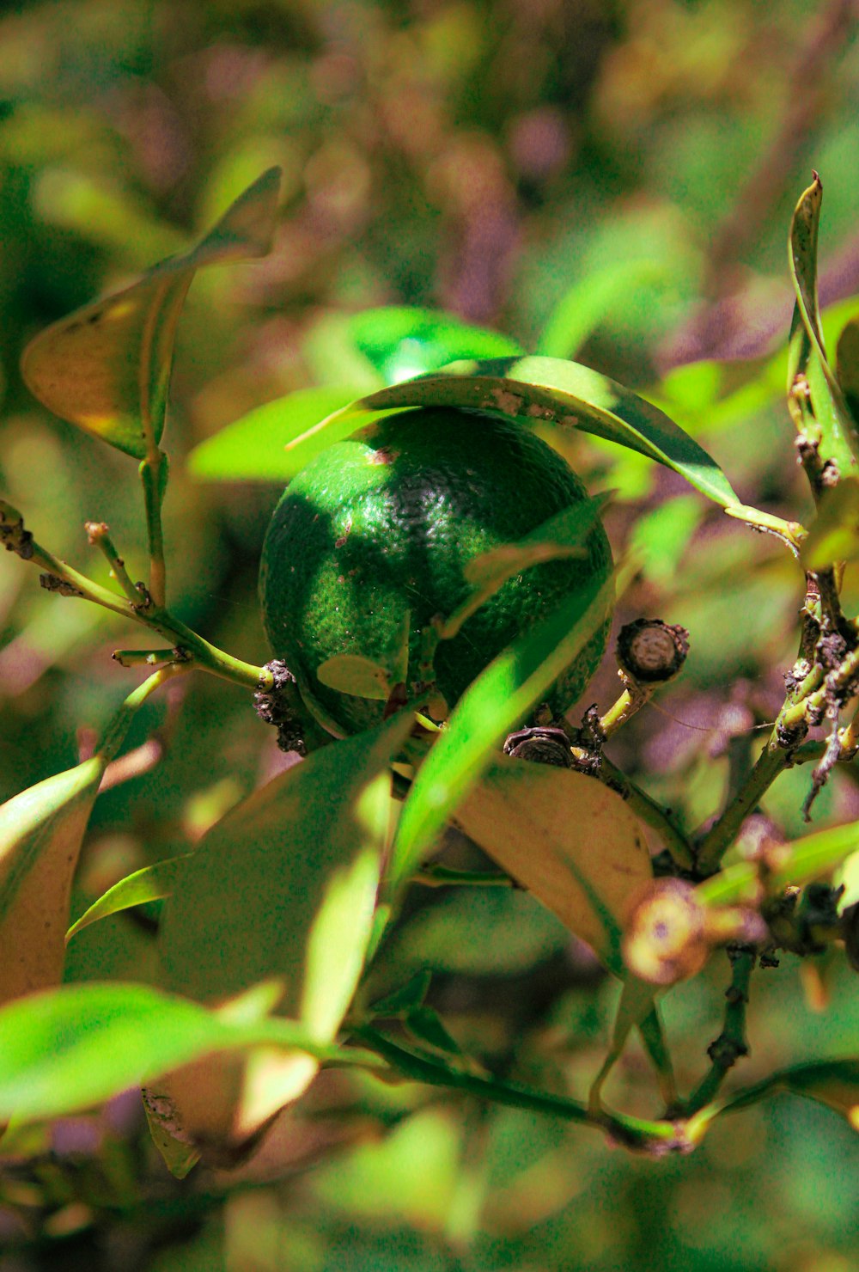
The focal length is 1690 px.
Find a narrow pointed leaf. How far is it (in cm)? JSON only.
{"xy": [533, 406], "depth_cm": 22.2}
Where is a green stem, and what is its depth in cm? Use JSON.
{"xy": [529, 1097], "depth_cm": 21.5}
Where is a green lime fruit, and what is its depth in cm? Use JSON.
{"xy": [418, 553], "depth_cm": 22.1}
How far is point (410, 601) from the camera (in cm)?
22.0
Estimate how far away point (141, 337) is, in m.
0.21
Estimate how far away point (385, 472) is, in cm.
22.7
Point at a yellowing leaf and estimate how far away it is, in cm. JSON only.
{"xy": [276, 930], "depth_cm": 18.6}
